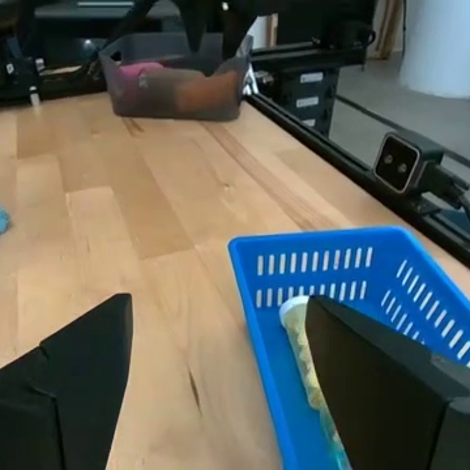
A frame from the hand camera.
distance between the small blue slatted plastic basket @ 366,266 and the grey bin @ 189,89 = 37.5 cm
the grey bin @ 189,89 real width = 12.9 cm
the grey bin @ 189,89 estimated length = 19.7 cm
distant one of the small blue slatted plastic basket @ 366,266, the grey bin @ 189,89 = the grey bin
